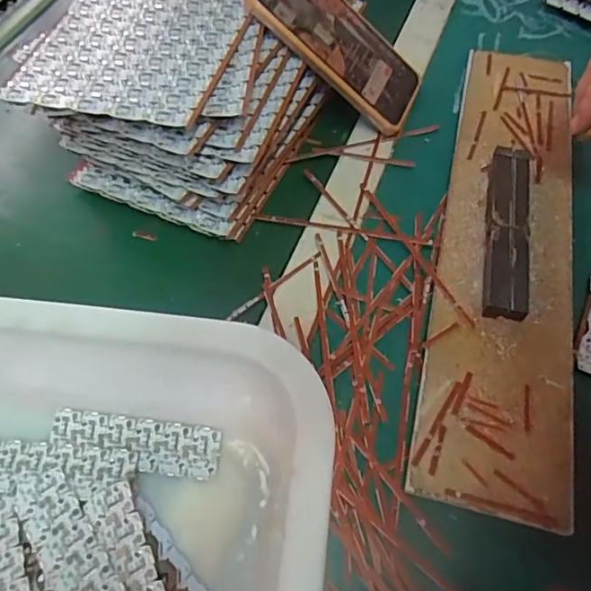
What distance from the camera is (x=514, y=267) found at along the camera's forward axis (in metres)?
0.354

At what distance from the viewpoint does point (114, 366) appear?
294mm

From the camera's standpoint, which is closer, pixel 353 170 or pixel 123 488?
pixel 123 488

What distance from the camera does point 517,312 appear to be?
34.1cm

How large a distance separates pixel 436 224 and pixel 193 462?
0.243 metres

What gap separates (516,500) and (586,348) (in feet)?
0.378

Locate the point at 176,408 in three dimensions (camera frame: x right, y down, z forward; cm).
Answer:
(-7.0, 6.6, 31.6)

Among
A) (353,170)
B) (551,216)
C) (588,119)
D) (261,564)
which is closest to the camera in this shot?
(261,564)

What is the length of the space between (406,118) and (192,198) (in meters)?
0.199

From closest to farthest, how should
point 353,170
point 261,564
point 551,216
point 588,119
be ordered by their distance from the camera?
point 261,564
point 588,119
point 551,216
point 353,170

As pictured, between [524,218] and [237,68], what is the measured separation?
0.234 m

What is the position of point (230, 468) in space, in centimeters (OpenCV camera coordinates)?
(-3.9, 10.2, 32.3)

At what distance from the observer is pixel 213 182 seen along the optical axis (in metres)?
0.384

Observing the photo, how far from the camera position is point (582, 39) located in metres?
0.512

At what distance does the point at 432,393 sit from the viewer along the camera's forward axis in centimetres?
33.4

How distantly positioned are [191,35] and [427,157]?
0.699 ft

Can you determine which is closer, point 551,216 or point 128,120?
point 128,120

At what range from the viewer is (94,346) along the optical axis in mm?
282

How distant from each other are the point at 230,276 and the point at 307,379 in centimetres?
18.1

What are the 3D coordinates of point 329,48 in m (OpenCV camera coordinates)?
(0.028, -0.202, 0.425)

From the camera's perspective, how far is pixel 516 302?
0.342m

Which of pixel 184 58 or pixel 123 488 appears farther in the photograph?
pixel 184 58

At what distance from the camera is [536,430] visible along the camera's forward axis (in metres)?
0.322
